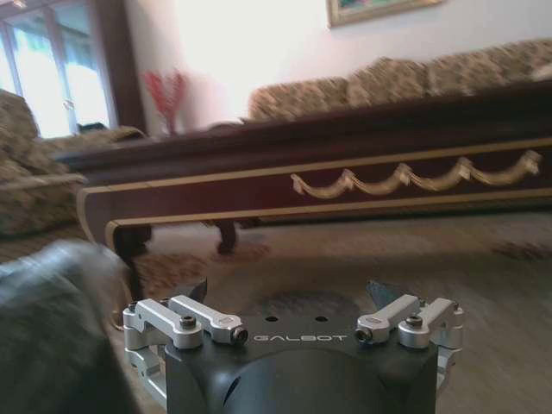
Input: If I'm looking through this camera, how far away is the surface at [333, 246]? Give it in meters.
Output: roughly 1.49 meters
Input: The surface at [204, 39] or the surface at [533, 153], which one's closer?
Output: the surface at [533, 153]
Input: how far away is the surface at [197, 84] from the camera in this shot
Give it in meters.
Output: roughly 2.93 meters
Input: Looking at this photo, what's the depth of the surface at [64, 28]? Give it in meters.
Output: roughly 2.77 meters
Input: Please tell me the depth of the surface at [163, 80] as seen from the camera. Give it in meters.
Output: roughly 2.87 meters
